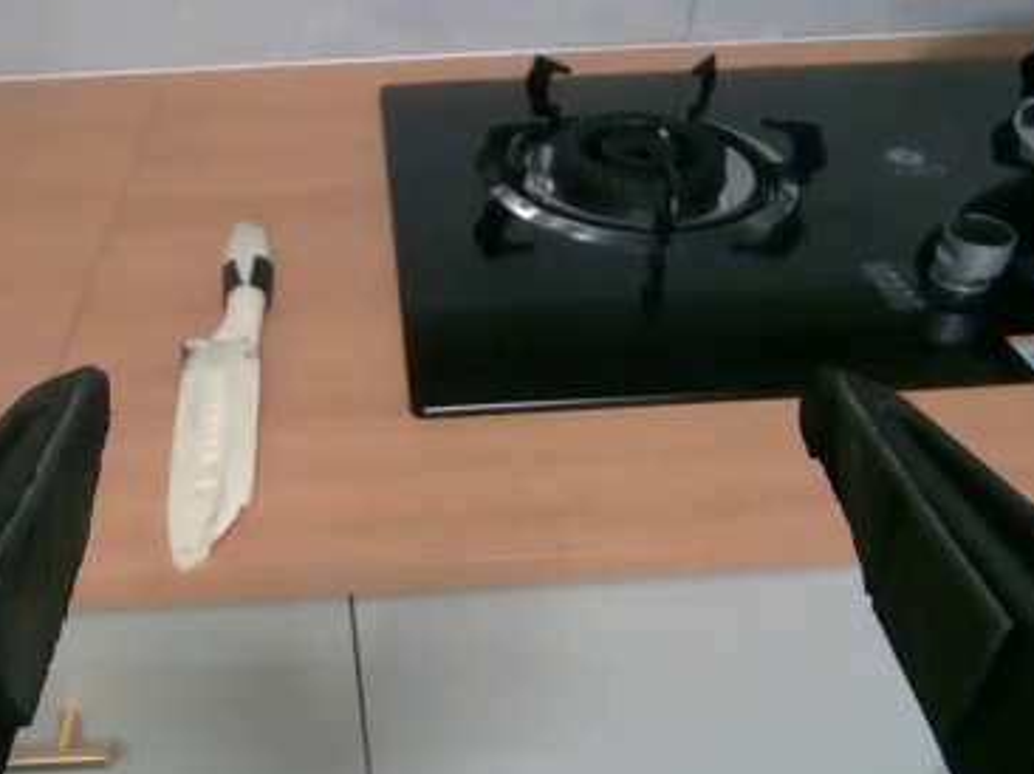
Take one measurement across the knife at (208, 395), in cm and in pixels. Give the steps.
True span ≈ 3.8 cm
Edge pixels: (179, 392), (258, 401)
Apparent span = √((258 − 179)² + (401 − 392)²) = 80 px
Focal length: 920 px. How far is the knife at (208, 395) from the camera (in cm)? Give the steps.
Distance from the camera = focal length × true span ÷ apparent span = 920 × 3.8 ÷ 80 = 43.7 cm
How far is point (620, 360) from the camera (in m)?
0.45
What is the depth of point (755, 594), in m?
0.39
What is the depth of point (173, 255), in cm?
53.2
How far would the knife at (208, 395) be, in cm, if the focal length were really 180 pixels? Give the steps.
Distance from the camera = focal length × true span ÷ apparent span = 180 × 3.8 ÷ 80 = 8.6 cm
